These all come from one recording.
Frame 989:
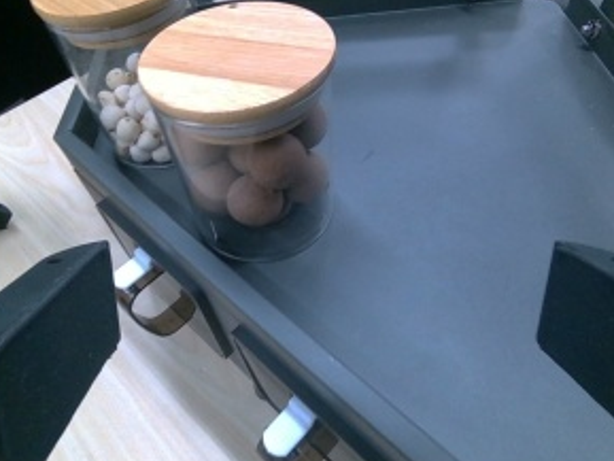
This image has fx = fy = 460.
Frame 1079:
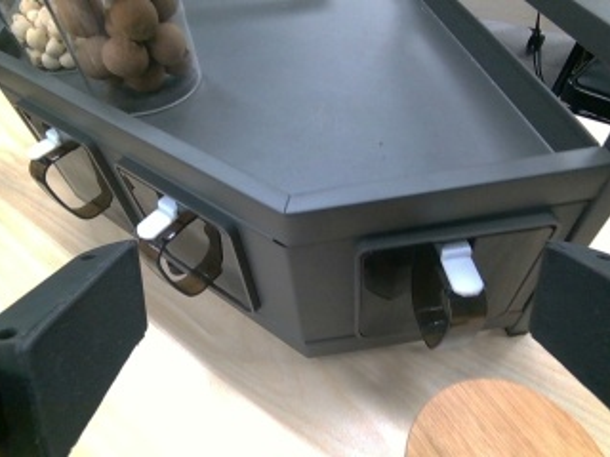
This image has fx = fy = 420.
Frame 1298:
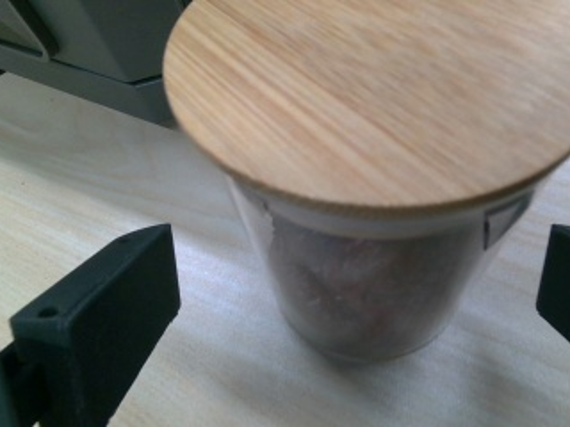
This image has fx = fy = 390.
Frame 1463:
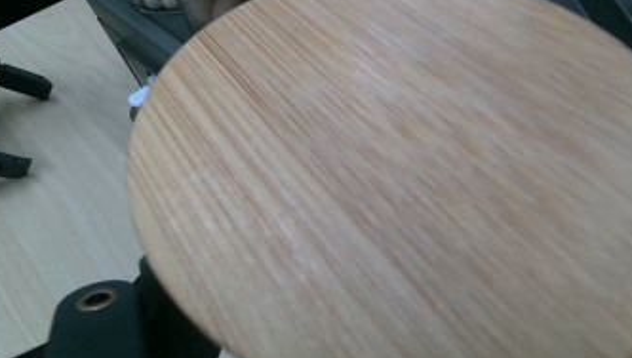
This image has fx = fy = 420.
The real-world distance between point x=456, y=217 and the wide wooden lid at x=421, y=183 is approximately 8 millimetres.
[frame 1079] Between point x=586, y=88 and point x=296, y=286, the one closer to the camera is point x=296, y=286.
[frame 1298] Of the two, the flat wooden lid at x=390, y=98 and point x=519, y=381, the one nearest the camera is the flat wooden lid at x=390, y=98.
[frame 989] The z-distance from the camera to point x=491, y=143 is 240 millimetres.
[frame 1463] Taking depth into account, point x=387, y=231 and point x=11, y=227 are 383 millimetres apart.
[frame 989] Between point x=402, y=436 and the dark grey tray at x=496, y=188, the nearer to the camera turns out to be point x=402, y=436.
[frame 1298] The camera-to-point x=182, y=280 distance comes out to 121 millimetres.
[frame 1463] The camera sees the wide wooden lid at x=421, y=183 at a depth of 67 millimetres.
